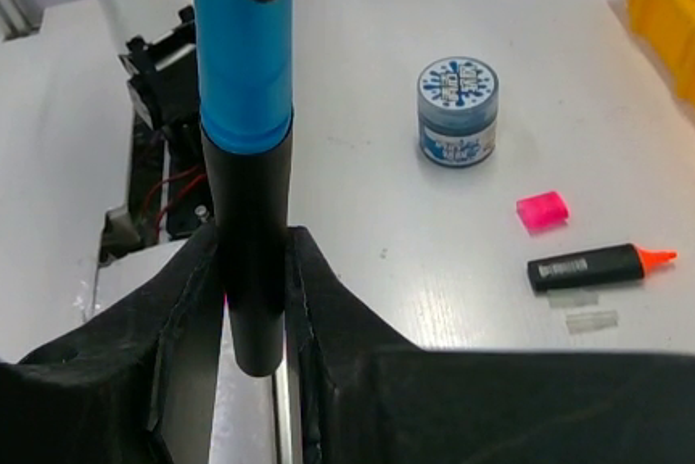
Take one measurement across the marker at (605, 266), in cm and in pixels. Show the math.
Physical size ≈ 10.2 cm
Opposite edges: (530, 279), (676, 254)
Apparent size = √((676 - 530)² + (279 - 254)²) = 148 px
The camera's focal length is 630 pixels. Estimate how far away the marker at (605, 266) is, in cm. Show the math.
Depth = focal length · physical size / apparent size = 630 · 10.2 / 148 = 43.4 cm
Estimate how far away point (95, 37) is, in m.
0.76
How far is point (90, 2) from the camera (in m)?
0.81
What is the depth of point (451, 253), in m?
0.49
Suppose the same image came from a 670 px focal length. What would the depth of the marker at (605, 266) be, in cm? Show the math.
Depth = focal length · physical size / apparent size = 670 · 10.2 / 148 = 46.2 cm
